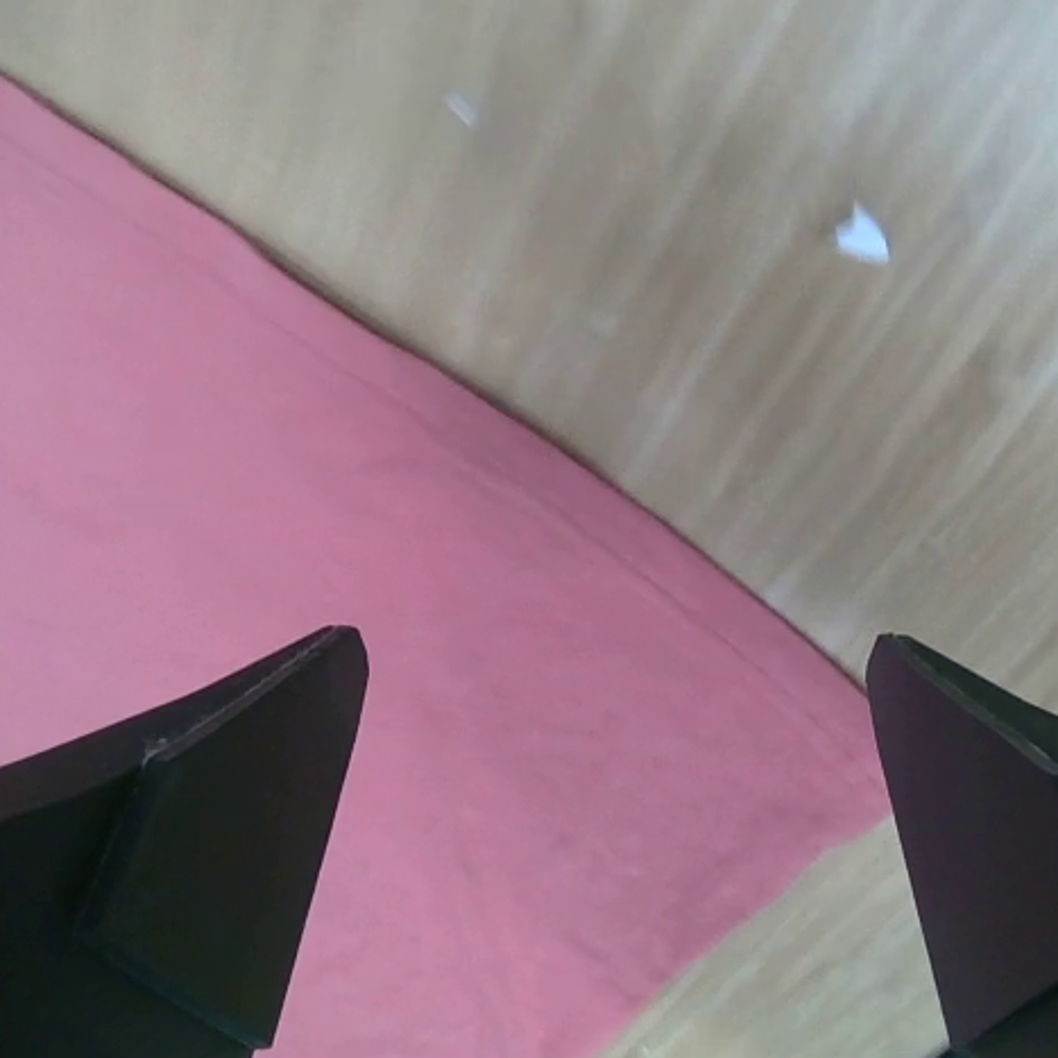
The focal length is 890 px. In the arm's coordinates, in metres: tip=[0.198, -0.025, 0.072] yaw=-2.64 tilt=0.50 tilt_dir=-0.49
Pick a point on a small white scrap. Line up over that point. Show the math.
Small white scrap: at (857, 236)
Going straight down, the gripper lands at: (703, 489)
Offset right in the image ≈ 0.029 m
Offset up in the image ≈ 0.058 m
Image right, in the arm's axes = (cos(yaw), sin(yaw)) = (cos(-2.64), sin(-2.64)) = (-0.877, -0.481)
Image up, in the arm's axes = (-sin(yaw), cos(yaw)) = (0.481, -0.877)
Move = offset right × image right + offset up × image up = 0.029 × (-0.877, -0.481) + 0.058 × (0.481, -0.877) = (0.002, -0.065) m
Goal = tip + move = (0.198, -0.025) + (0.002, -0.065) = (0.200, -0.090) m
Length of the move = √(0.002² + (-0.065)²) = 0.065 m
Lined up before moving (within 0.02 m)? 0.065 ≥ 0.02, so no
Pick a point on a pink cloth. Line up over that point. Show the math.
Pink cloth: at (173, 470)
Going straight down, the gripper lands at: (703, 489)
Offset right in the image ≈ -0.155 m
Offset up in the image ≈ -0.012 m (measured parallel to the ground, though from here the point appears above the landing spot)
Image right, in the arm's axes = (cos(yaw), sin(yaw)) = (cos(-2.64), sin(-2.64)) = (-0.877, -0.481)
Image up, in the arm's axes = (-sin(yaw), cos(yaw)) = (0.481, -0.877)
Move = offset right × image right + offset up × image up = -0.155 × (-0.877, -0.481) + (-0.012) × (0.481, -0.877) = (0.130, 0.085) m
Goal = tip + move = (0.198, -0.025) + (0.130, 0.085) = (0.328, 0.060) m
Length of the move = √(0.130² + 0.085²) = 0.155 m
Lined up before moving (within 0.02 m)? 0.155 ≥ 0.02, so no
